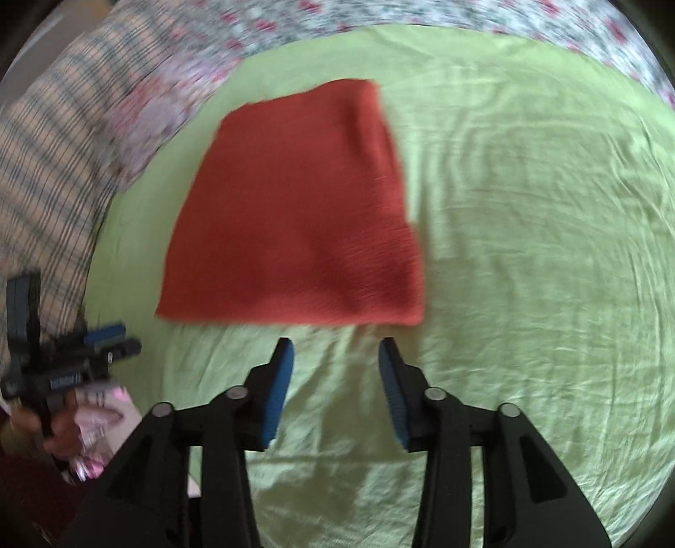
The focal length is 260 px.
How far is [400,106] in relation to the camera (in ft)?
0.806

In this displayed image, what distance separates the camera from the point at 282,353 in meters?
0.101

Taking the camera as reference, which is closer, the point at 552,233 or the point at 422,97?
the point at 552,233

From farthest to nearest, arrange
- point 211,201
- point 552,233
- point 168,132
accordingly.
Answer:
point 168,132 > point 211,201 > point 552,233

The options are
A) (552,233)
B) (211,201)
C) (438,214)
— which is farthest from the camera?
(211,201)

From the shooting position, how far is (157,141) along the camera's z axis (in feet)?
1.524

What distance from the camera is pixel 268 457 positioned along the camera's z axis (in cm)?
14.3

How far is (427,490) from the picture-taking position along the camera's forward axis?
4.2cm

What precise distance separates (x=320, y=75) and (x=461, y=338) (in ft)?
1.343

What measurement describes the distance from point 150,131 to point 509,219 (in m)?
0.717

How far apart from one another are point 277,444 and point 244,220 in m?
0.170

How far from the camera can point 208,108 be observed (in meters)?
0.438

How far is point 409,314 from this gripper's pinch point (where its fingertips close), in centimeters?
4.1

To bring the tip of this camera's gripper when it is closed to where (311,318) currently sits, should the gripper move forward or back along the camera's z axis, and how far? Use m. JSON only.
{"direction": "forward", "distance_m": 0.024}

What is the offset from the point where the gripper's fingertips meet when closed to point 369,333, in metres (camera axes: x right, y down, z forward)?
(0.020, 0.000, 0.035)

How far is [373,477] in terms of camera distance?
0.367ft

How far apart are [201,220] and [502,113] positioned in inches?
13.26

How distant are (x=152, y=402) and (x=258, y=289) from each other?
0.601 feet

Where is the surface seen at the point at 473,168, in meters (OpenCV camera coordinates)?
(0.120, -0.096, 0.191)

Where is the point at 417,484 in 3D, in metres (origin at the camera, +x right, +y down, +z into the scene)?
(0.043, 0.110, 0.099)

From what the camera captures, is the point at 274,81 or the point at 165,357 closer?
the point at 165,357

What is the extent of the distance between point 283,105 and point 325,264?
23.7cm

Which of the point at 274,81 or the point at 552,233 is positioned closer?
the point at 552,233

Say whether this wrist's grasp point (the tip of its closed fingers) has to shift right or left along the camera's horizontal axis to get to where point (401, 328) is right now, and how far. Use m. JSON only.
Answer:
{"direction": "right", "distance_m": 0.039}

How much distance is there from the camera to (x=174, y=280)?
0.206m

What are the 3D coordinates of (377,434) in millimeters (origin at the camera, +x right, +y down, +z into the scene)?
(24, 91, 127)

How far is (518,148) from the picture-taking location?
0.176 m
